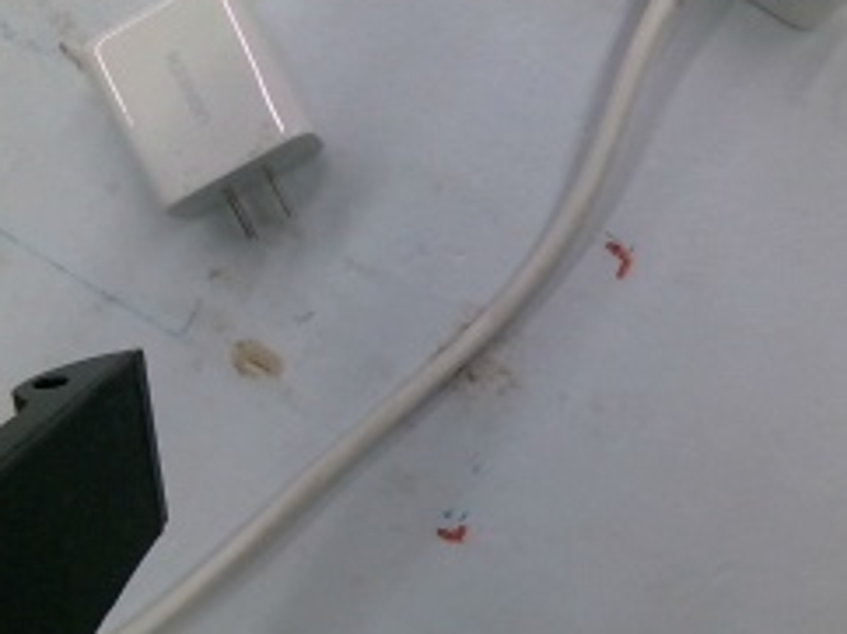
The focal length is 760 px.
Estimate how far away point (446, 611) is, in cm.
23.1
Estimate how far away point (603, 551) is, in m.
0.23
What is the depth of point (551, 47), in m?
0.22
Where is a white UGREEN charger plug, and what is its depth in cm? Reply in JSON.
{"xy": [187, 64], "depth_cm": 19.6}
